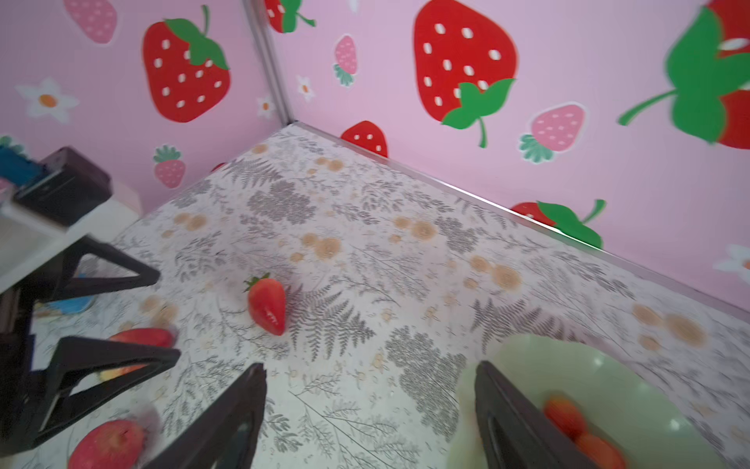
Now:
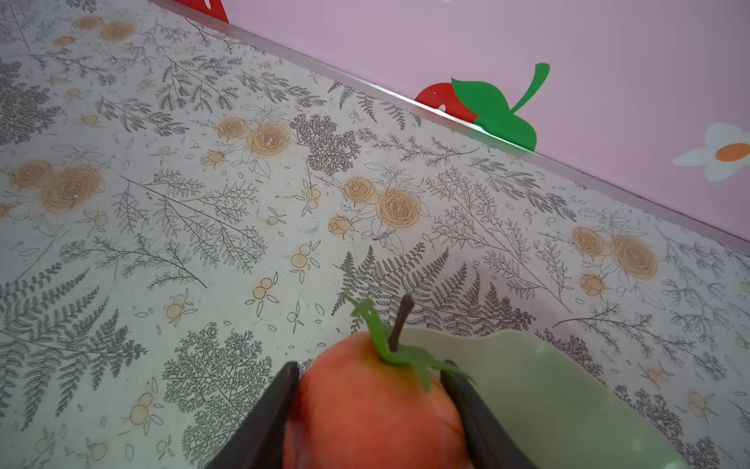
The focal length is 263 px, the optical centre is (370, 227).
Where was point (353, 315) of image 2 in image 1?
[483, 335]
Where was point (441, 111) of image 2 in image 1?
[530, 218]
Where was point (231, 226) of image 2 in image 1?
[409, 277]
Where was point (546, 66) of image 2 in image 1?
[604, 201]
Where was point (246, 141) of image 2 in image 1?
[410, 230]
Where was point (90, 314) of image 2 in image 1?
[347, 311]
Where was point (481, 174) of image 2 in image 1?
[561, 261]
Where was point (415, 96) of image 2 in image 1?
[510, 208]
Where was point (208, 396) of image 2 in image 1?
[408, 362]
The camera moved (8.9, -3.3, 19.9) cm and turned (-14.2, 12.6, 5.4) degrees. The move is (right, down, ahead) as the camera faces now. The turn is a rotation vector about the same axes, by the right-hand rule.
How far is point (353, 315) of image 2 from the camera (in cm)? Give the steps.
Same point in image 1: (483, 335)
Lens distortion: small
With the camera's turn undone = (483, 335) rotated by (14.2, -12.6, -5.4) degrees = (420, 253)
Shift in x = 420 - 353 = 67 px
Pixels from centre = 420 - 370 = 50 px
Depth = (focal length · move right - pixels from centre · move ahead) / shift = (263 · 8.9 - 50 · 19.9) / 67 = (2340.7 - 995) / 67 = 1345.7 / 67 = 20.1 cm
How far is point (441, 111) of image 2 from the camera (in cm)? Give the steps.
Same point in image 1: (530, 218)
Lens distortion: small, but non-square pixels can throw off triangulation
Estimated depth ≈ 31.8 cm
